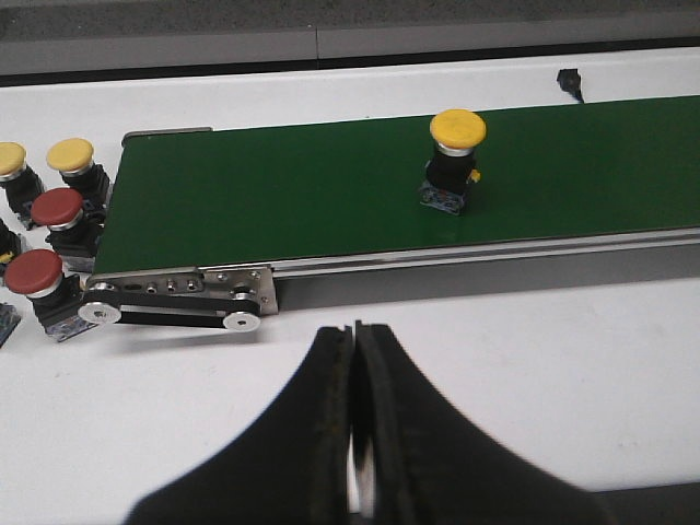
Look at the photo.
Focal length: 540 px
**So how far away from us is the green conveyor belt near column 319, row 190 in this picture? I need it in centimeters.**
43

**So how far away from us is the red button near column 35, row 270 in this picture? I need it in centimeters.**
38

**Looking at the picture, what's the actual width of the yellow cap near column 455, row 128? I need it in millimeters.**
37

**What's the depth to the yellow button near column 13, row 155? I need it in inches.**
18

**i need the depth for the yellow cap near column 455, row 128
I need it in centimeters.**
37

